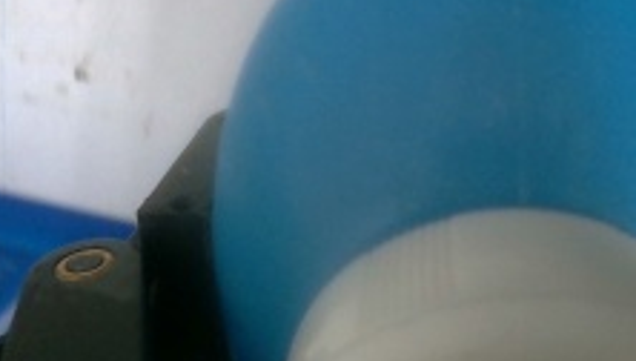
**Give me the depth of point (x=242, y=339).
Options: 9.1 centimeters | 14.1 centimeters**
9.1 centimeters

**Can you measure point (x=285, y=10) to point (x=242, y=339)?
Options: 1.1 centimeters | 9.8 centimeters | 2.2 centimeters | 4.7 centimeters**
4.7 centimeters

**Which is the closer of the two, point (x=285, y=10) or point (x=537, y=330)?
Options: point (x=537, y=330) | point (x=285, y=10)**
point (x=537, y=330)

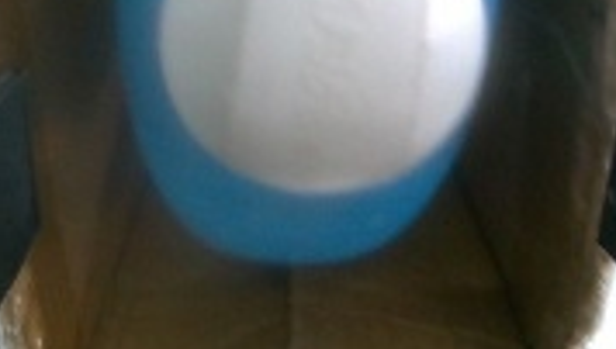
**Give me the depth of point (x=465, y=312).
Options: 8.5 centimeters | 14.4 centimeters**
14.4 centimeters

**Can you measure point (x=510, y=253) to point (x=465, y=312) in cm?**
1.4 centimeters

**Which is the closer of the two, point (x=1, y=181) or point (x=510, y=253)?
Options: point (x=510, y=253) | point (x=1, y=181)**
point (x=1, y=181)

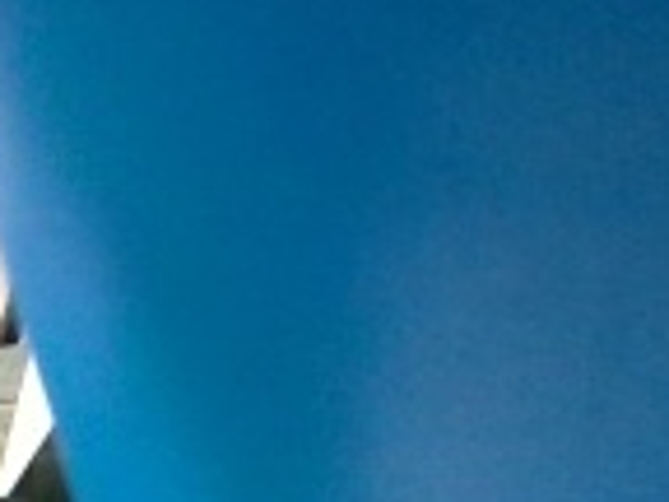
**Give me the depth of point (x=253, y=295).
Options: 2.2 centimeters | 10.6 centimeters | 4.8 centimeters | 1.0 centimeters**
4.8 centimeters

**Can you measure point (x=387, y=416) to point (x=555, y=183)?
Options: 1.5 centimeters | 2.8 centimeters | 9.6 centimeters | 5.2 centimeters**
1.5 centimeters

